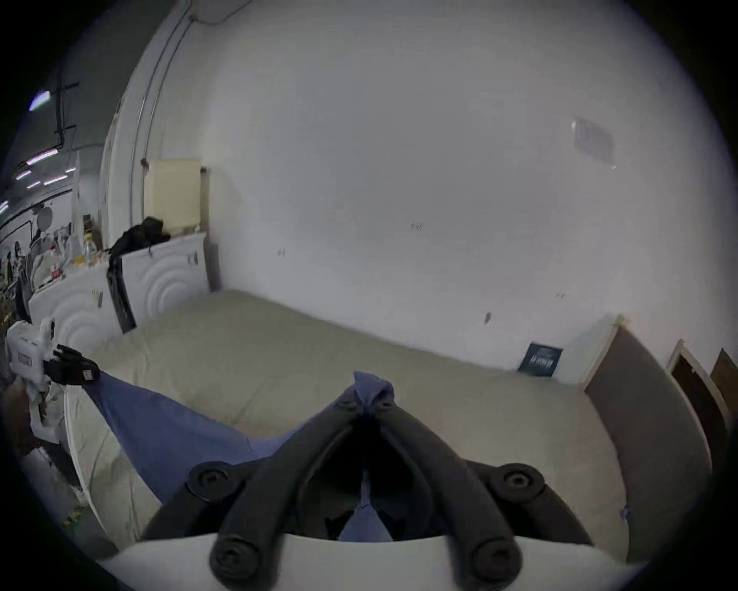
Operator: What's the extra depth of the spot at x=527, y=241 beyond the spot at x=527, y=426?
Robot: 157 mm
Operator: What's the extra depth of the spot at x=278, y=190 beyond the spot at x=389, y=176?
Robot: 186 mm
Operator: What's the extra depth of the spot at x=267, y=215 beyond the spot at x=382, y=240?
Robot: 164 mm
